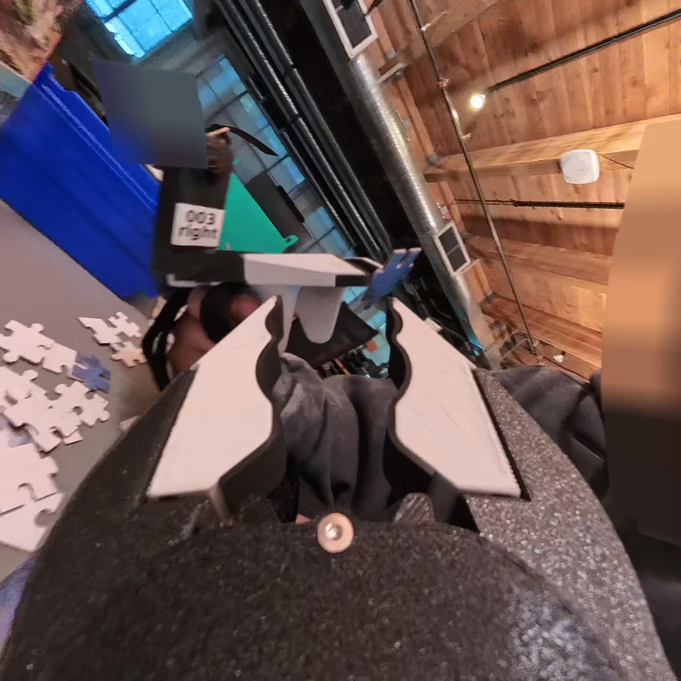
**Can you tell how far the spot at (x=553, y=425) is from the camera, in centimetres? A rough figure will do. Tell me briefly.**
About 36 centimeters from the camera.

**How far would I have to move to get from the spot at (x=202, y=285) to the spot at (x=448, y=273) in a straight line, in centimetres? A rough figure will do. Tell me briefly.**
About 441 centimeters.

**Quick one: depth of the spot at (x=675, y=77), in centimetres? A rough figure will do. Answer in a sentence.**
It's roughly 185 centimeters from the lens.

